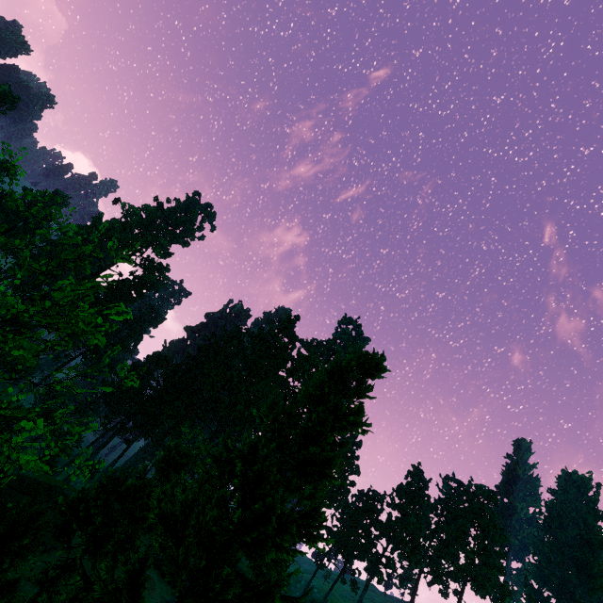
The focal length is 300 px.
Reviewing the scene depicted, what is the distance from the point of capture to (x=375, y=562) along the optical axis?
5341 centimetres

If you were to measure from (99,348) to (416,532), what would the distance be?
67.1m

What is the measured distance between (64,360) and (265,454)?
89135mm

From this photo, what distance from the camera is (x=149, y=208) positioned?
66.1 meters

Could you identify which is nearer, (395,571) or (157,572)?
(157,572)

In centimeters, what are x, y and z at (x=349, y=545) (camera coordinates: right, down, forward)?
(838, 4306, 5309)

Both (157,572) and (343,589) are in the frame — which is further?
(343,589)

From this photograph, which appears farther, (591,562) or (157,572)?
(591,562)

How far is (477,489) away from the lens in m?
59.1

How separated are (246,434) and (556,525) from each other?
9649 cm

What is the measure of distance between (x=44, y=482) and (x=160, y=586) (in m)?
29.6

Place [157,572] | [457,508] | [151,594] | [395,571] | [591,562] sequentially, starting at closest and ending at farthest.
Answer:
[151,594]
[157,572]
[395,571]
[457,508]
[591,562]

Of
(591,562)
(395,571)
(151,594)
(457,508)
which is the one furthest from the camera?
(591,562)

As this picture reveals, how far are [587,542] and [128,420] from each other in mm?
98312

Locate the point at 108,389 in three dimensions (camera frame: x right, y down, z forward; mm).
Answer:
(-7779, 3556, 12172)

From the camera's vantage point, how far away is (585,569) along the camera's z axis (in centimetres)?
6338

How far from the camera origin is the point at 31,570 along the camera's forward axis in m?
23.6

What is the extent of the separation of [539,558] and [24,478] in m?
106

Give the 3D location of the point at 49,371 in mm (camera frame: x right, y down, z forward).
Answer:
(-64001, 17825, 76562)

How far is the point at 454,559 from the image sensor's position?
54.0 m

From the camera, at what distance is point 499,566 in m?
50.2

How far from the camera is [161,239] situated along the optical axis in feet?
205

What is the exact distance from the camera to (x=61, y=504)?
2025 centimetres
